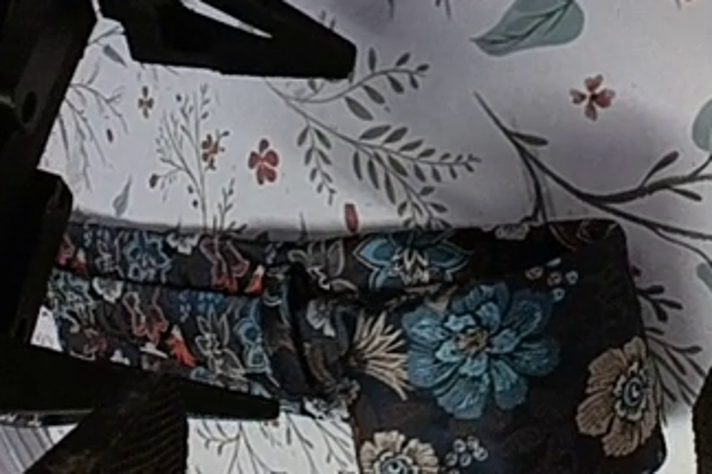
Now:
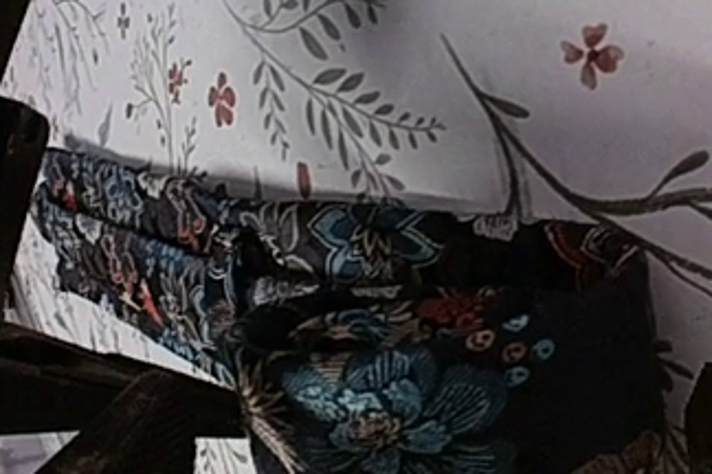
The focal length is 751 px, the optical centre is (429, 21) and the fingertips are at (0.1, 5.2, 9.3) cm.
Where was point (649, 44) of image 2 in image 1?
[632, 86]
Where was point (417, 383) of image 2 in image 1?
[498, 303]
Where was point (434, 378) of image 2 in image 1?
[507, 299]
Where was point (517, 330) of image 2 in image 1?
[555, 265]
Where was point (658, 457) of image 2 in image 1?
[646, 357]
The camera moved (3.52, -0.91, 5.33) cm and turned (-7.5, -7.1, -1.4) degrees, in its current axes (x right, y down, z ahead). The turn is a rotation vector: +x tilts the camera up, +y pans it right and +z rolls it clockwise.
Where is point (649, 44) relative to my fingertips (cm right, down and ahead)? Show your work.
Match in image 1: (632, 86)
Lens distortion: small
With the camera's turn undone = (632, 86) rotated by (7.5, 7.1, 1.4) degrees = (735, -6)
Parallax in x = 735 - 649 = 86 px
Pixels from centre = 735 - 429 = 306 px
Depth = (focal length * move right - pixels from centre * move ahead) / parallax = (751 * 3.52 - 306 * 5.33) / 86 = (2643.52 - 1630.98) / 86 = 1012.54 / 86 = 11.8 cm
Right of the camera = (x - centre x) * depth / focal length = (649 - 429) * 11.8 / 751 = 3.5 cm
Down from the camera = (y - centre y) * depth / focal length = (44 - 21) * 11.8 / 751 = 0.4 cm
From the fingertips = (right, down, depth) - fingertips = (3.5, 0.4, 11.8) - (0.1, 5.2, 9.3) = (3.4, -4.8, 2.5) cm
Is that point where the fingertips would close? no
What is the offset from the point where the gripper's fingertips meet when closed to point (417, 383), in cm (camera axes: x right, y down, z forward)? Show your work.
Match in image 1: (498, 303)
Lens distortion: noticeable, but triangulation still works here
With the camera's turn undone = (498, 303) rotated by (7.5, 7.1, 1.4) degrees = (583, 202)
Parallax in y = 202 - 383 = -181 px
Pixels from centre = 202 - 21 = 181 px
Depth = (focal length * move down - pixels from centre * move ahead) / parallax = (751 * (-0.91) - 181 * 5.33) / (-181) = (-683.41 - 964.73) / (-181) = -1648.14 / (-181) = 9.1 cm
Right of the camera ≈ -0.2 cm
Down from the camera ≈ 4.8 cm
From the fingertips = (right, down, depth) - fingertips = (-0.2, 4.8, 9.1) - (0.1, 5.2, 9.3) = (-0.3, -0.4, -0.2) cm
Is that point where the fingertips would close? yes
